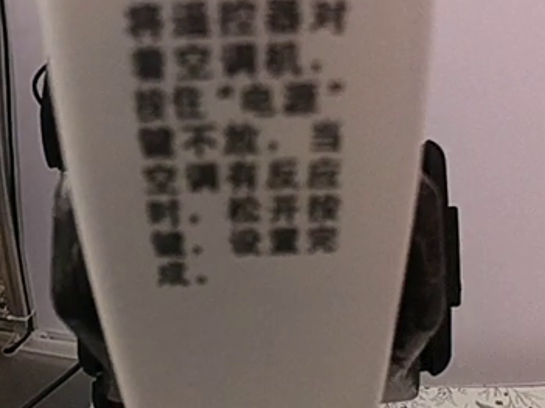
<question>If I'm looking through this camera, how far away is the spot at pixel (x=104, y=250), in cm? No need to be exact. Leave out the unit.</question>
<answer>5</answer>
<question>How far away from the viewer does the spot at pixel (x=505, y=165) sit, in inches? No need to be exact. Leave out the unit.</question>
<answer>25</answer>
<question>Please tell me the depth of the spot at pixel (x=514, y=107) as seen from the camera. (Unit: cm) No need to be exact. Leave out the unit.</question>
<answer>62</answer>
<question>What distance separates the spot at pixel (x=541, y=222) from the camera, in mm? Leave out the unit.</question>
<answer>666</answer>
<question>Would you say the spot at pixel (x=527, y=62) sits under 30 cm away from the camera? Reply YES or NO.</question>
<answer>NO.</answer>
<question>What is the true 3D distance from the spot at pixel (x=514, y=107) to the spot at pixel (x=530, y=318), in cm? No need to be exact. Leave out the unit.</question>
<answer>32</answer>
